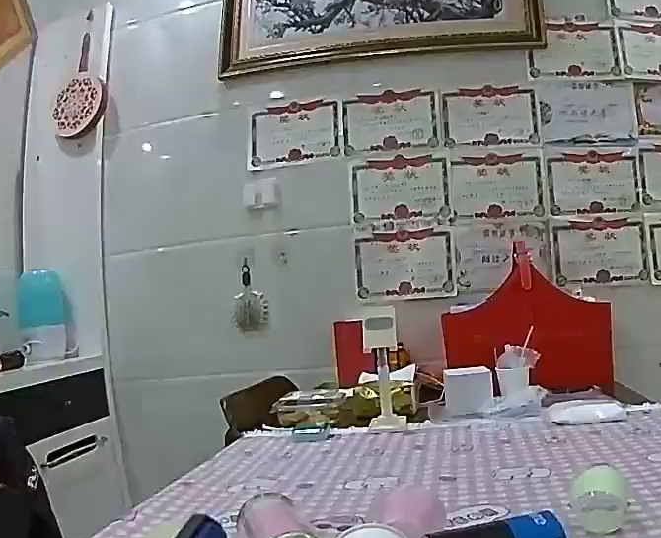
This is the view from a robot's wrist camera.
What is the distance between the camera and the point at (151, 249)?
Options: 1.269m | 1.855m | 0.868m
1.855m
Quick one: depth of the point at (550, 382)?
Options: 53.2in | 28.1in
53.2in
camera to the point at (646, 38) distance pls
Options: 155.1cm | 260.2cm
155.1cm
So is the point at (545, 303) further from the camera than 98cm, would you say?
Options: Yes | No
Yes
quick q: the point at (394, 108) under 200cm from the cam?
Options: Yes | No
Yes
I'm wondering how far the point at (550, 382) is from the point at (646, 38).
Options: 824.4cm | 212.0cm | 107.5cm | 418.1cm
107.5cm
